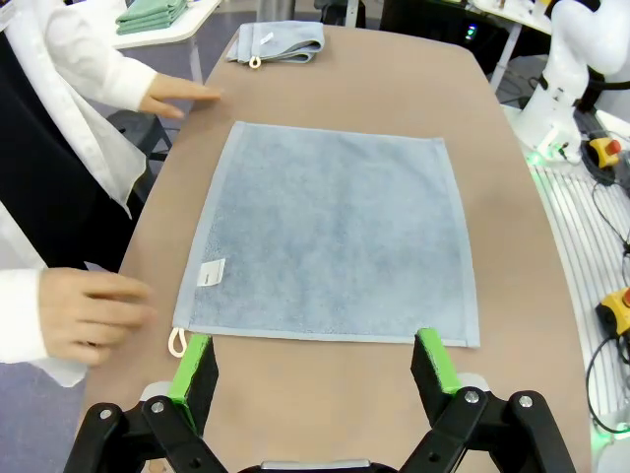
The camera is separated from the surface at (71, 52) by 0.384 m.
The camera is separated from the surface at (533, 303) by 0.399 m.
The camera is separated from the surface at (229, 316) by 0.373 m.
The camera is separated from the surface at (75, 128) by 0.364 m.
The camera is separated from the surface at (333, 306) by 0.387 m.
